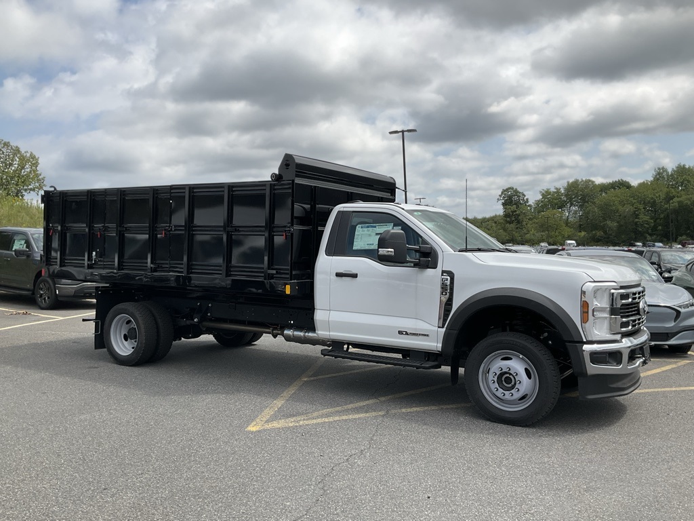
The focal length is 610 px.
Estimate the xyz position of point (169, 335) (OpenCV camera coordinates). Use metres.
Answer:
(-2.38, 1.00, 8.20)

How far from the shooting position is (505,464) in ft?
15.0

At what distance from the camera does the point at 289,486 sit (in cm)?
411

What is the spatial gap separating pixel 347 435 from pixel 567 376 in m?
2.60

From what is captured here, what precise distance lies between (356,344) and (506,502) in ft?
9.57

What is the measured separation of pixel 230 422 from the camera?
5.61 m

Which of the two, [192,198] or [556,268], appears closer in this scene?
[556,268]

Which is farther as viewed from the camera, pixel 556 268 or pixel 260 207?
pixel 260 207

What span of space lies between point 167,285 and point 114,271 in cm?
98

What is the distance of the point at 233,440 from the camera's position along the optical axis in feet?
16.6

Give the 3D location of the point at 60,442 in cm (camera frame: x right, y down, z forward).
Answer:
(-233, 148, 498)

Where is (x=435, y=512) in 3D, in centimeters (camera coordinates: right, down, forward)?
(54, 154, 374)

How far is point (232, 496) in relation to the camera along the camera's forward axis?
395cm

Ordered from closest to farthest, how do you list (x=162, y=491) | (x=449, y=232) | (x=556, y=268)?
(x=162, y=491)
(x=556, y=268)
(x=449, y=232)

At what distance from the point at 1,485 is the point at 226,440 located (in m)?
1.63

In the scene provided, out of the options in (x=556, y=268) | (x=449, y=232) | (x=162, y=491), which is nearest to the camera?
(x=162, y=491)

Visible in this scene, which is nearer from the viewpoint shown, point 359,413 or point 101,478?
point 101,478

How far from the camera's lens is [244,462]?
4566 millimetres

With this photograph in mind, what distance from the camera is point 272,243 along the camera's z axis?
681cm

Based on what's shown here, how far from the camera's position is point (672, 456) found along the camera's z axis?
4773 millimetres

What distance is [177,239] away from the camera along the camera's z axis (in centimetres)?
762

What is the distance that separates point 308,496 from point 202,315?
4478 millimetres

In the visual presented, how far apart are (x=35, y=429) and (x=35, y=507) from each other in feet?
5.69
